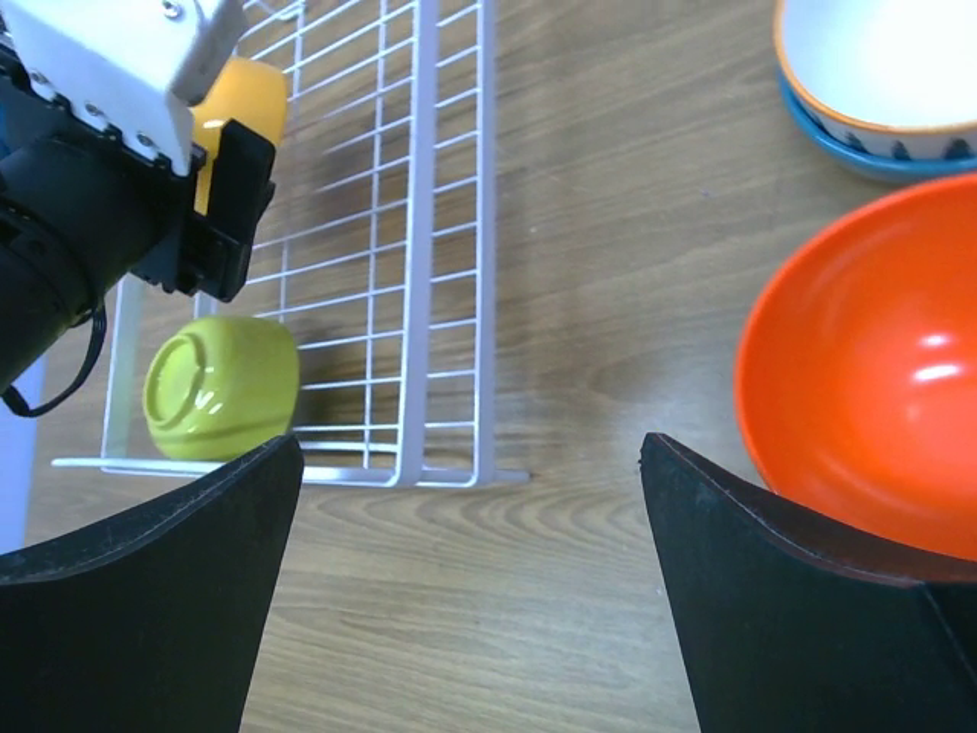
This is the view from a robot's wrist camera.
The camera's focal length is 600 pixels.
[request] How much left-right adjustment before the fingers are lined up with the white striped bowl seen at (886, 61)? Measure in centimeters. Just the number. Use signs: + is left.
[reply] -14.7
[request] quick check: the red-orange bowl seen at (870, 382) left or right of the tool tip
[reply] right
[request] The white striped bowl seen at (886, 61): how far in front of the fingers, along the direction the hand points? Measure in centimeters. Just the number.
[reply] 13.8
